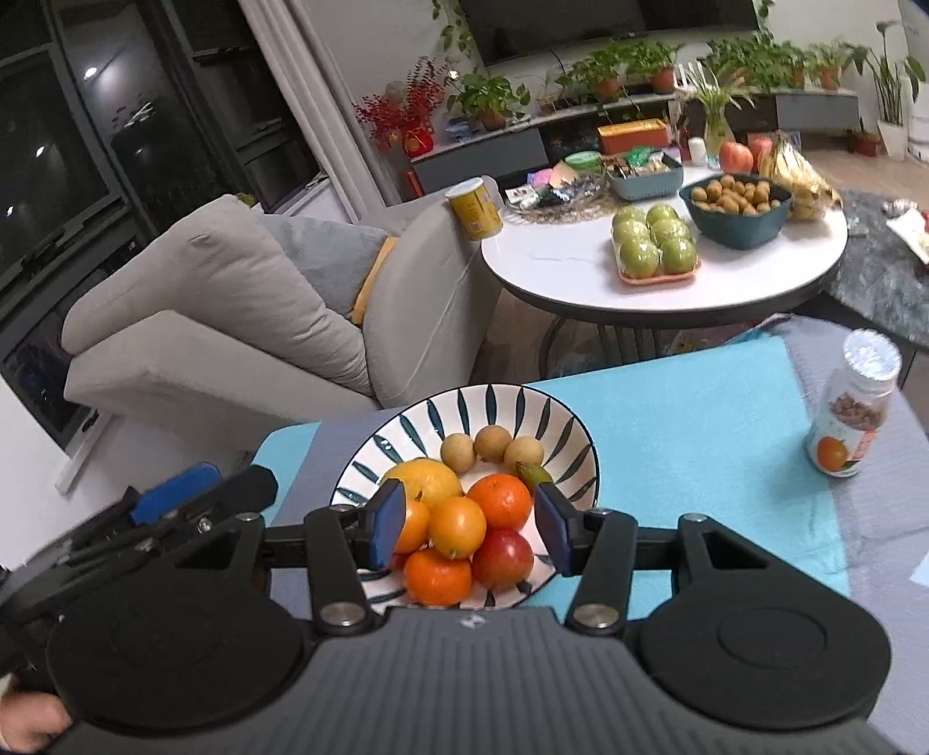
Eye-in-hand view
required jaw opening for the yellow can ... 8.6 centimeters
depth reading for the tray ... 54.8 centimeters
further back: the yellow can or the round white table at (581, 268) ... The yellow can
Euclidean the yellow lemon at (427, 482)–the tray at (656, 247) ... 48.5 centimeters
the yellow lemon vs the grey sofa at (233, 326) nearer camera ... The yellow lemon
